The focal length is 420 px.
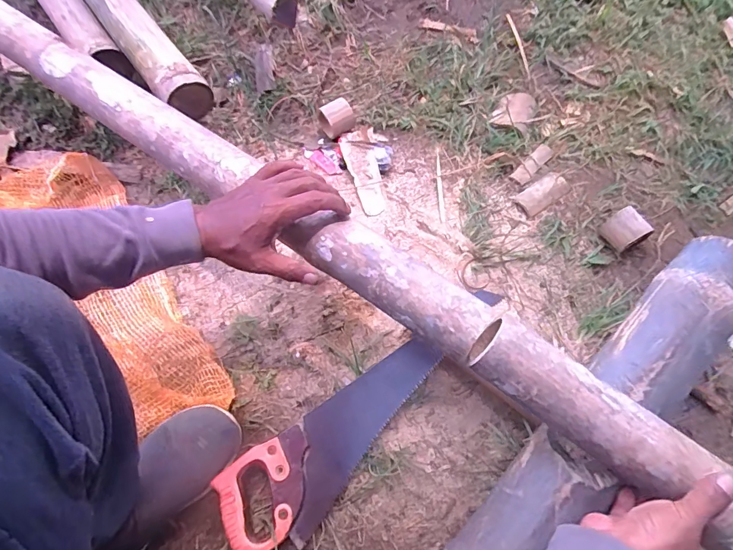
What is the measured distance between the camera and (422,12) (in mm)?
936

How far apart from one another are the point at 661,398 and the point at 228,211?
49.7cm

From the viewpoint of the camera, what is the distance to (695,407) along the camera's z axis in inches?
24.31

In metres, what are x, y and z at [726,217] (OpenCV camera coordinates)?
(0.626, -0.100, 0.737)

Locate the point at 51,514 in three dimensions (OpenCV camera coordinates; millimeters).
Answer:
(-230, 175, 309)

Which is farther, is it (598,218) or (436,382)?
(598,218)

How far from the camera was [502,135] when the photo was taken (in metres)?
0.80

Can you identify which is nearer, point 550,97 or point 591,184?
point 591,184

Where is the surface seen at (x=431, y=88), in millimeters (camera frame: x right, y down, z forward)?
(132, -380, 862)

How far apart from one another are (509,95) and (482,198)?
25.1 cm

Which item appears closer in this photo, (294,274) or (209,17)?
(294,274)

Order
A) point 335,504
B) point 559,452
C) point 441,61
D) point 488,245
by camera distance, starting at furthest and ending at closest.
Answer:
point 441,61 > point 488,245 > point 335,504 > point 559,452

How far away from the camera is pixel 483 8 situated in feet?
3.05

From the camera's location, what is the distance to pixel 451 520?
0.54 metres

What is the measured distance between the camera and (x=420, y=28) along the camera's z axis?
35.75 inches

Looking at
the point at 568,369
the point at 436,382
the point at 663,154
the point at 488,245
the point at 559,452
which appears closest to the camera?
the point at 568,369

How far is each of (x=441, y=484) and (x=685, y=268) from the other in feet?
1.34

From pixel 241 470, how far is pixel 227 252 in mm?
299

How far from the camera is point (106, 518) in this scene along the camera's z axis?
1.416 ft

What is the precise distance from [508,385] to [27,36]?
0.79 metres

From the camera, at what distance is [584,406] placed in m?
0.40

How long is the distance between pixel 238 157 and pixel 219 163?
0.076ft

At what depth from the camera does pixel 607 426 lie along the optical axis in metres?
0.40
